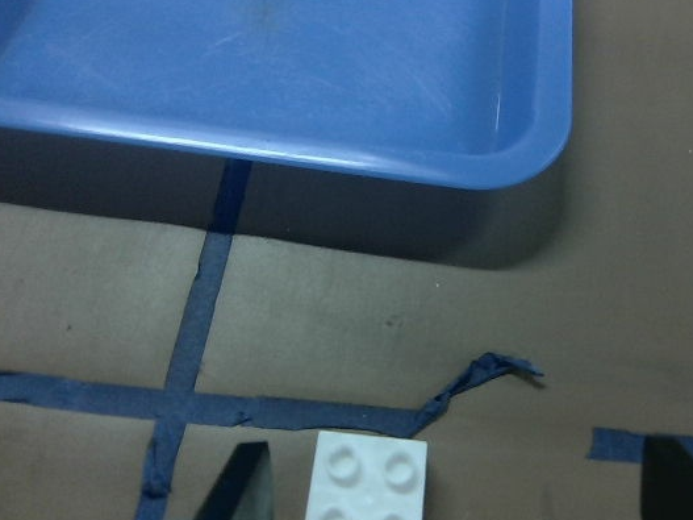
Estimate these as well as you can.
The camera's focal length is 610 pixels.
Please give the three-axis offset from the jaws to the block located at (368, 478). Answer in a sentence. The fingertips need to go 2 cm left, 1 cm down and 1 cm forward.
Say how far the tool tip is from the tray located at (397, 49). Answer in a sentence. I estimate 19 cm.
